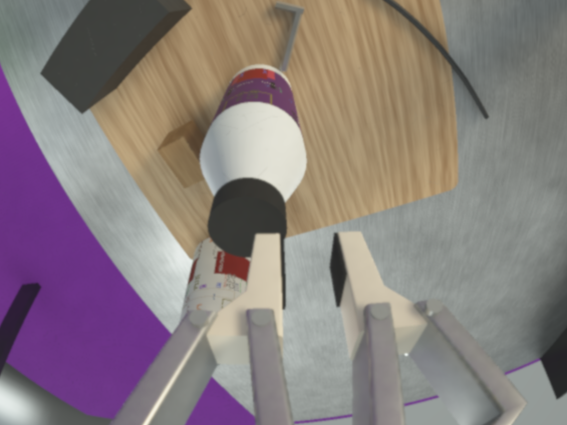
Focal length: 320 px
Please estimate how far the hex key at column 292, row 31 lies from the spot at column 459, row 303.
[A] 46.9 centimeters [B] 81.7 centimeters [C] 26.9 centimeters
A

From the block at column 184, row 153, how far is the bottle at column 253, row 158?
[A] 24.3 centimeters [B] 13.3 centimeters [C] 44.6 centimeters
B

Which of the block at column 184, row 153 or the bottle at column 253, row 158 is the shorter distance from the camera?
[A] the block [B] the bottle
B

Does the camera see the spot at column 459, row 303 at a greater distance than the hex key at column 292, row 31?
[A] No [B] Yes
B

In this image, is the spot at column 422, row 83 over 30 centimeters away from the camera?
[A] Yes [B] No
B

